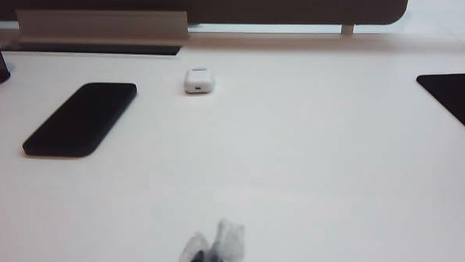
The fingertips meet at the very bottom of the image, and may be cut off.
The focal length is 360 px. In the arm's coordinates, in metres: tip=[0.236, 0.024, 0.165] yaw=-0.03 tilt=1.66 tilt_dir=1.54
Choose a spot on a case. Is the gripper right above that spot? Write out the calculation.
Case: pixel (199, 80)
Going straight down, the gripper lands: below the image
Offset right in the image ≈ -0.063 m
Offset up in the image ≈ 0.411 m
Image right, in the arm's axes = (cos(yaw), sin(yaw)) = (cos(-0.03), sin(-0.03)) = (1.000, -0.030)
Image up, in the arm's axes = (-sin(yaw), cos(yaw)) = (0.030, 1.000)
Move = offset right * image right + offset up * image up = -0.063 * (1.000, -0.030) + 0.411 * (0.030, 1.000) = (-0.051, 0.413) m
Target = tip + move = (0.236, 0.024) + (-0.051, 0.413) = (0.185, 0.437) m
Length of the move = sqrt((-0.051)^2 + 0.413^2) = 0.416 m
Lined up (within 0.02 m)? 0.416 >= 0.02, so no
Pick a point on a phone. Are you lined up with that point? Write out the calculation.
Phone: pixel (82, 119)
Going straight down, the gripper lands: below the image
Offset right in the image ≈ -0.197 m
Offset up in the image ≈ 0.322 m
Image right, in the arm's axes = (cos(yaw), sin(yaw)) = (cos(-0.03), sin(-0.03)) = (1.000, -0.030)
Image up, in the arm's axes = (-sin(yaw), cos(yaw)) = (0.030, 1.000)
Move = offset right * image right + offset up * image up = -0.197 * (1.000, -0.030) + 0.322 * (0.030, 1.000) = (-0.187, 0.328) m
Target = tip + move = (0.236, 0.024) + (-0.187, 0.328) = (0.049, 0.352) m
Length of the move = sqrt((-0.187)^2 + 0.328^2) = 0.378 m
Lined up (within 0.02 m)? 0.378 >= 0.02, so no
